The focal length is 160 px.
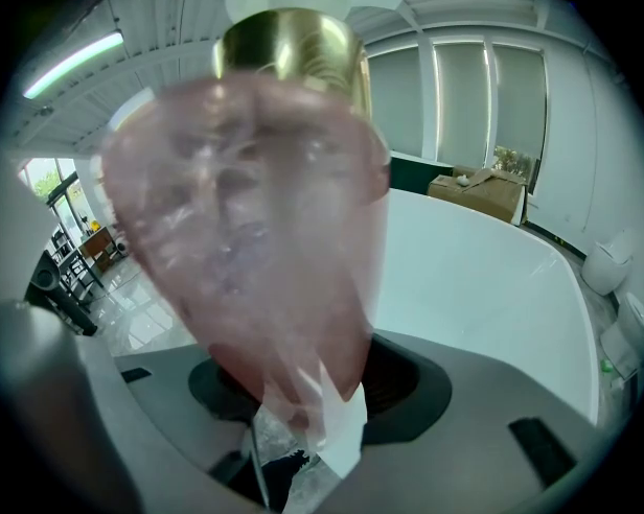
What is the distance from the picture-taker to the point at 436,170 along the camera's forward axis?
157.9cm

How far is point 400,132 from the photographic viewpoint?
2.124 metres

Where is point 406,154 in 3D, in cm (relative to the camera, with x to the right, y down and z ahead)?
(148.0, -179.2, 226.2)

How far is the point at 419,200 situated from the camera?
540mm

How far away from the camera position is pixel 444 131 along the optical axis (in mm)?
1632

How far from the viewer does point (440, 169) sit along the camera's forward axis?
154.2 cm

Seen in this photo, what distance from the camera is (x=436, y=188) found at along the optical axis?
3.592 feet

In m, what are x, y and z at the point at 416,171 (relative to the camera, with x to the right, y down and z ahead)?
(1.261, -1.124, 1.752)

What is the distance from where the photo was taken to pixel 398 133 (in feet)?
7.078

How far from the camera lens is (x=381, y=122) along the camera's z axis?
2.263 meters

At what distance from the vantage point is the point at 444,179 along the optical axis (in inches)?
47.86
